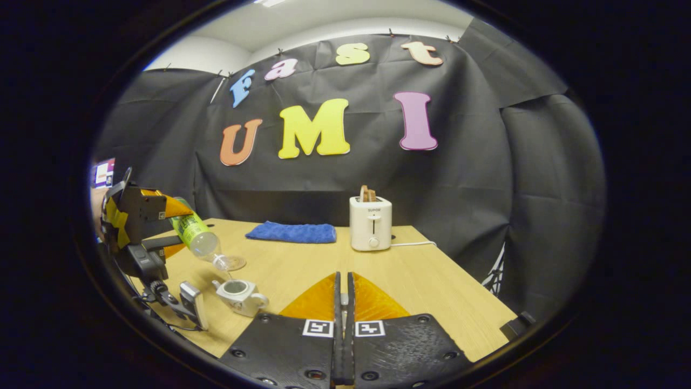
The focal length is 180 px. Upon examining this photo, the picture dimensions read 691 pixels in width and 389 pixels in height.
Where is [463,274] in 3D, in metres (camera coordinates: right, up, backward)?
(0.271, -0.199, -0.296)

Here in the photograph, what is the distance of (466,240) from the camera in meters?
0.594

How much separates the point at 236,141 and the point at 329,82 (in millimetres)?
661

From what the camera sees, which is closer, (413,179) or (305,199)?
(413,179)

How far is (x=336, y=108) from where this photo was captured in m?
0.706

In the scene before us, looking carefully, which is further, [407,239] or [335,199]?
[335,199]

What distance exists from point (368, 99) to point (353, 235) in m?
0.667

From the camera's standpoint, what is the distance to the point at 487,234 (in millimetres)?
527

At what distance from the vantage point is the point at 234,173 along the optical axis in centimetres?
82.9

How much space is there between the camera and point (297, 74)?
73.2cm

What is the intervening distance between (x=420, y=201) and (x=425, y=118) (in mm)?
403

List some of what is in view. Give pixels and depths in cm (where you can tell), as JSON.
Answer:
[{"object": "white toaster", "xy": [370, 222], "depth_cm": 49.5}, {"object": "teapot lid", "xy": [344, 297]}, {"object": "folded blue cloth", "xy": [292, 233], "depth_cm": 63.6}, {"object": "tilted bottle", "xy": [201, 236]}]

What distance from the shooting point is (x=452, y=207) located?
634 millimetres

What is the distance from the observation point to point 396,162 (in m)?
0.668

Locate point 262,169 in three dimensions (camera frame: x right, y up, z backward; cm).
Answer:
(-44.0, 17.2, -79.9)

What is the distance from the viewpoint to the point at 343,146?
719 mm

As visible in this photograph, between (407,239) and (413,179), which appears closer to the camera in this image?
(407,239)

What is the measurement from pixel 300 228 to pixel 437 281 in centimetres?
56.8
